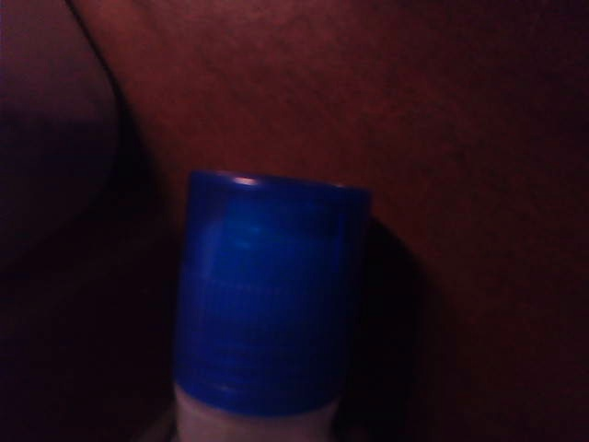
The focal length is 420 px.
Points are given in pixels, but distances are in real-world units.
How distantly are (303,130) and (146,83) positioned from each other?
4.6 cm

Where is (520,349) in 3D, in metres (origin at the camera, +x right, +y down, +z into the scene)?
(0.054, 0.032, 0.104)

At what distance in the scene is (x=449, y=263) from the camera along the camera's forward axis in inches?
4.16

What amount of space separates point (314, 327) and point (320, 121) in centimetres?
5.5

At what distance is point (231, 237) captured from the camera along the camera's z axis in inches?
2.98

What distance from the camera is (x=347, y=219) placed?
0.08 meters

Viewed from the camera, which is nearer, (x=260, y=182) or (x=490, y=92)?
(x=260, y=182)

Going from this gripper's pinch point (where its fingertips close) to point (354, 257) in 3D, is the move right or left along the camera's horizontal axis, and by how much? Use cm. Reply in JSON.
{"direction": "right", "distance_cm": 2.0}

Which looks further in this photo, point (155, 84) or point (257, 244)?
point (155, 84)

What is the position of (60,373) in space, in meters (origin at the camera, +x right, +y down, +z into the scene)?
(-0.077, 0.049, 0.135)

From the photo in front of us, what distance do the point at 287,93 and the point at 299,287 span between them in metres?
0.06

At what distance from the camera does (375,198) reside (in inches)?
4.24

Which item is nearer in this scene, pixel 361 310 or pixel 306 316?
pixel 306 316

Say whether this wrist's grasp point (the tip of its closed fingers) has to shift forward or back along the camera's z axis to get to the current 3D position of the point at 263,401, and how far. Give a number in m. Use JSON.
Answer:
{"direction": "back", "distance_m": 0.021}

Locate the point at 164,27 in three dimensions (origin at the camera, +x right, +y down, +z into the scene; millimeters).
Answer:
(-36, -52, 113)

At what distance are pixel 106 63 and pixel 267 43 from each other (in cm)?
4.6

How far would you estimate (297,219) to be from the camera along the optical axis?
7.5cm

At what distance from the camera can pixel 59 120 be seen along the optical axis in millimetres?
91

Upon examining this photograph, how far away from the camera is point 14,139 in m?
0.08

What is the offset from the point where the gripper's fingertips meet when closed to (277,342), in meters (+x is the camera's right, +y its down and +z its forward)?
(0.005, -0.015, -0.021)

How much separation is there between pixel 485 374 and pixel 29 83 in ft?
0.41

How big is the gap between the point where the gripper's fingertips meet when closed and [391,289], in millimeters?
40

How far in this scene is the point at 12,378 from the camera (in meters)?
0.14

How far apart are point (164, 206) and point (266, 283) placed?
5.8 cm

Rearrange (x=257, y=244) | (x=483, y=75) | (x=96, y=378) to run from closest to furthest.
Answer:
(x=257, y=244) → (x=483, y=75) → (x=96, y=378)

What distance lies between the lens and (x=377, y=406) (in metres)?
0.11

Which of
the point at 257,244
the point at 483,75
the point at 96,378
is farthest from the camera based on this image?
the point at 96,378
